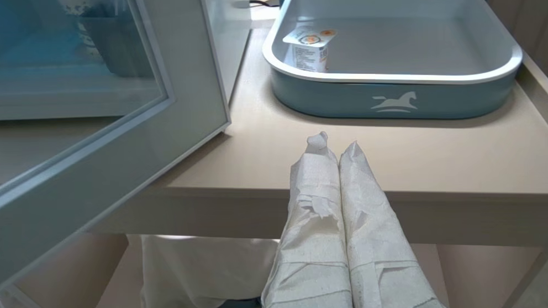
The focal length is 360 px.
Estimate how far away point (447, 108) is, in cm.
44.8
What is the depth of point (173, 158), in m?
0.390
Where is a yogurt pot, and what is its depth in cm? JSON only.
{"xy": [308, 48], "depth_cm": 48.1}
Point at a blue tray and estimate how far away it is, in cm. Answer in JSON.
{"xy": [393, 94], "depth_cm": 44.0}
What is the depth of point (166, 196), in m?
0.407
